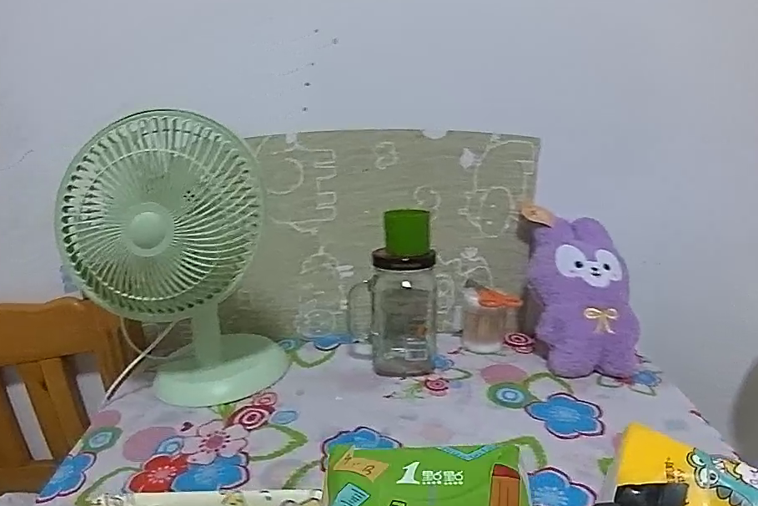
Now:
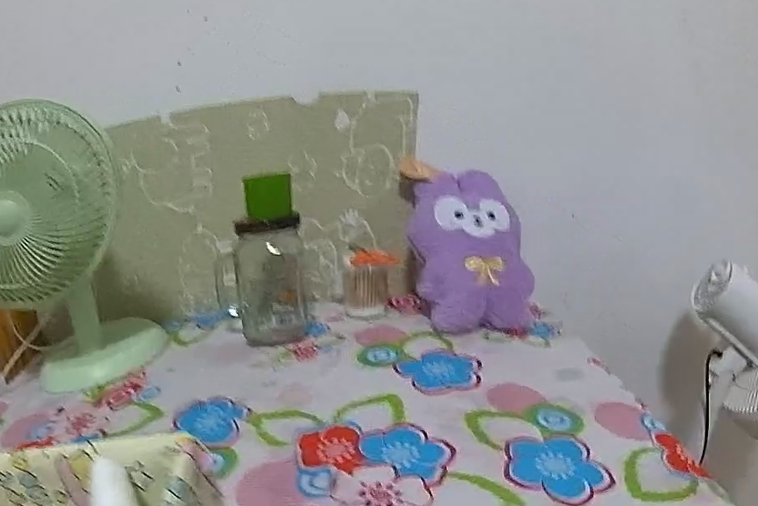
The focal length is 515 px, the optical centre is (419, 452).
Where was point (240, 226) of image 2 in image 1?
[379, 259]
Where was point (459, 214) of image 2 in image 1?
[578, 263]
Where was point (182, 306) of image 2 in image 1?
[296, 325]
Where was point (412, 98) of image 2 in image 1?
[534, 143]
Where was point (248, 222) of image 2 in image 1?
[387, 256]
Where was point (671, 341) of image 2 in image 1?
[744, 385]
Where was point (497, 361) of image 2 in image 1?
[614, 408]
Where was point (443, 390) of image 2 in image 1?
[574, 435]
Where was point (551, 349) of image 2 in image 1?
[656, 397]
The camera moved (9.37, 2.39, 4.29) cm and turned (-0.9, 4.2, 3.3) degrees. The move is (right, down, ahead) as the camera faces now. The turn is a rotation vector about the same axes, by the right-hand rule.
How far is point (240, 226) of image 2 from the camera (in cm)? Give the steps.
Match in image 1: (379, 259)
Lens distortion: too large to triangulate
Depth by eye: about 47.8 cm
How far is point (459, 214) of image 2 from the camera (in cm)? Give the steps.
Match in image 1: (578, 263)
Lens distortion: too large to triangulate
Depth by eye: about 55.6 cm
